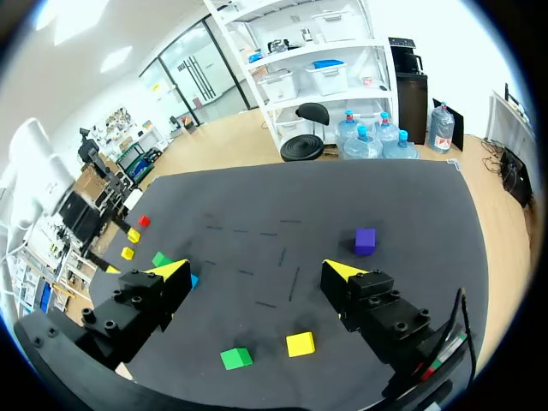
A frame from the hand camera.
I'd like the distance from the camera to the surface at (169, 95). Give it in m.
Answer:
3.366
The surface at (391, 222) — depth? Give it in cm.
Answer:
25.2
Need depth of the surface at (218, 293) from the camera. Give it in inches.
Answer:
11.5
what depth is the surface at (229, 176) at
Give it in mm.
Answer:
532
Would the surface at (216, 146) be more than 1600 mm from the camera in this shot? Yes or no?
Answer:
yes
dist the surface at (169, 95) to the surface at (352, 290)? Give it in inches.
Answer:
184.6
